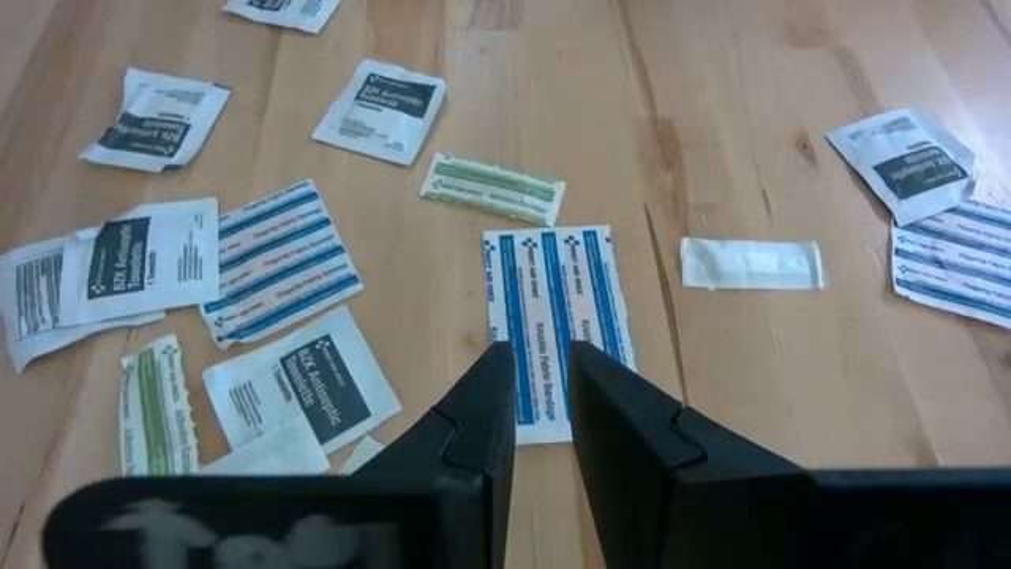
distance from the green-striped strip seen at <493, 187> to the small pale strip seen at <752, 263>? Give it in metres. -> Taking depth into account, the green-striped strip seen at <493, 187> and the small pale strip seen at <752, 263> are 0.114 metres apart.
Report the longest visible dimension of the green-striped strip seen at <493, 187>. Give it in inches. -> The longest measurement of the green-striped strip seen at <493, 187> is around 2.4 inches.
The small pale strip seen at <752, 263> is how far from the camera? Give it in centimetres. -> Looking through the camera, the small pale strip seen at <752, 263> is about 21.4 centimetres away.
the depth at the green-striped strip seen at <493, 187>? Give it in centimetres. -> The green-striped strip seen at <493, 187> appears at a camera distance of 22.8 centimetres.
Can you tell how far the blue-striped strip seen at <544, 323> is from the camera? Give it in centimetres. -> The distance from the camera to the blue-striped strip seen at <544, 323> is 20.0 centimetres.
